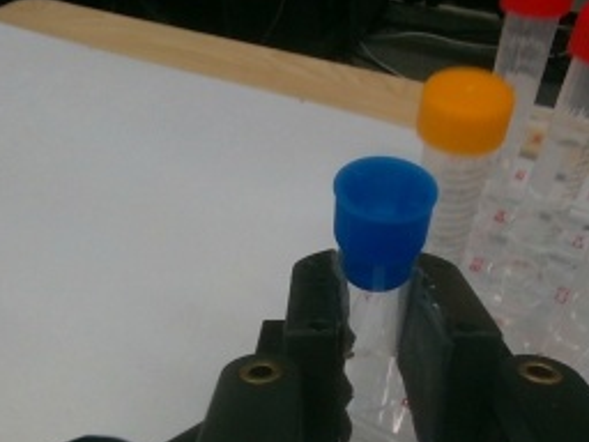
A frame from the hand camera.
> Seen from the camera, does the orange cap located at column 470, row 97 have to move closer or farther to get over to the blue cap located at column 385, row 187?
closer
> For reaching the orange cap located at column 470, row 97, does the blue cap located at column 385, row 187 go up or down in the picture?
up
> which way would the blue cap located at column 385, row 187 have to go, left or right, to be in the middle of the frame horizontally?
left
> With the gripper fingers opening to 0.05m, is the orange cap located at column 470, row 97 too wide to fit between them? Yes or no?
no
